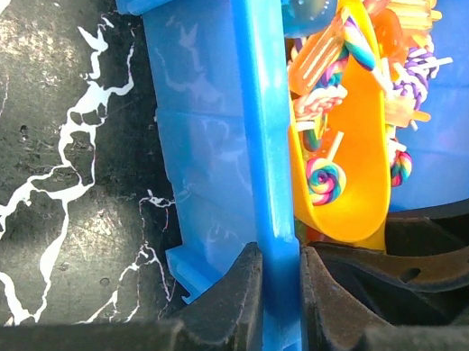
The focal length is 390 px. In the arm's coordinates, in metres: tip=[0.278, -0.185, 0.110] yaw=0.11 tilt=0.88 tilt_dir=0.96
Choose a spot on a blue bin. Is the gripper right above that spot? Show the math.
Blue bin: pixel (214, 27)
Going straight down, the gripper lands at: (204, 218)
Error right in the image ~ -0.015 m (measured in the arm's xy plane; from this camera angle, the point appears right of the landing spot)
Error up in the image ~ 0.082 m
Image right, in the arm's axes = (cos(yaw), sin(yaw)) = (cos(0.11), sin(0.11)) = (0.994, 0.110)
Image up, in the arm's axes = (-sin(yaw), cos(yaw)) = (-0.110, 0.994)
Move = error right * image right + error up * image up = -0.015 * (0.994, 0.110) + 0.082 * (-0.110, 0.994) = (-0.024, 0.080) m
Target = tip + move = (0.278, -0.185) + (-0.024, 0.080) = (0.254, -0.105) m
Distance to move = sqrt((-0.024)**2 + 0.080**2) = 0.084 m
Lined up (within 0.02 m)? 0.084 >= 0.02, so no
